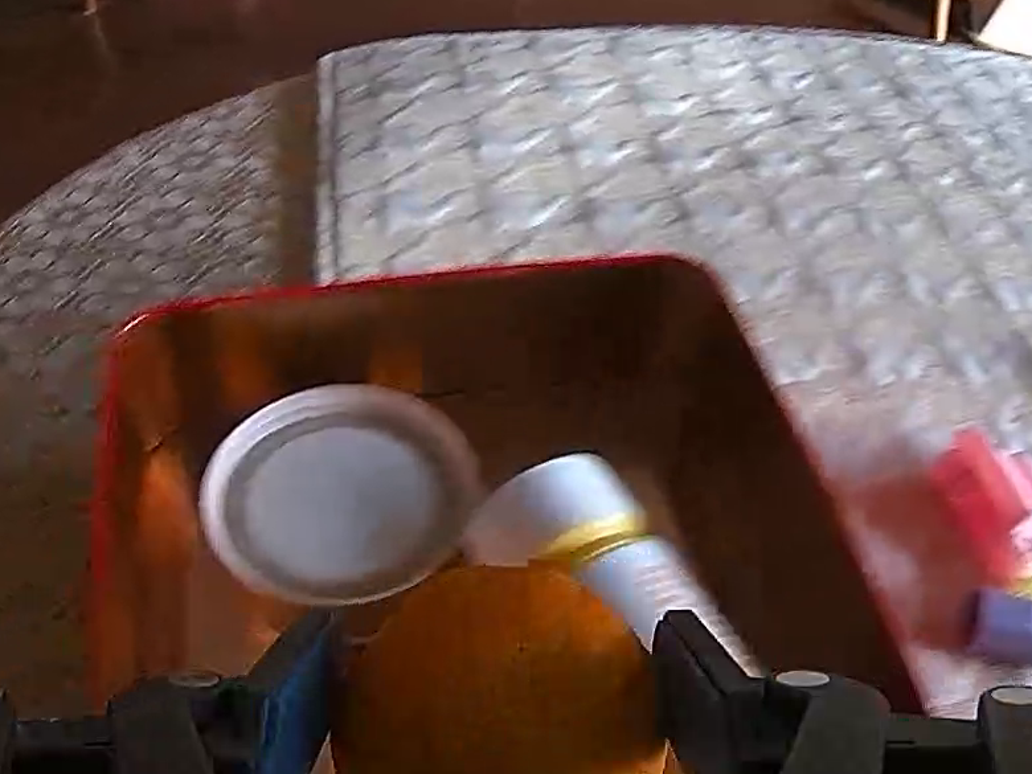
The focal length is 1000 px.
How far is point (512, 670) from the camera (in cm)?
13.0
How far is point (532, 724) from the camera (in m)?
0.127
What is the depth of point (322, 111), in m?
0.465
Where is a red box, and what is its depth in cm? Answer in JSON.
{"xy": [717, 359], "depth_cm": 29.6}
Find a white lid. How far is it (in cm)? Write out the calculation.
Pixel: (338, 495)
Opposite edges: (206, 540), (471, 452)
Size in pixels = sqrt((471 - 206)^2 + (540 - 452)^2) = 279 px
Real size: about 7.8 cm
Distance = focal length * real size / size in pixels = 1000 * 7.8 / 279 = 28.0 cm
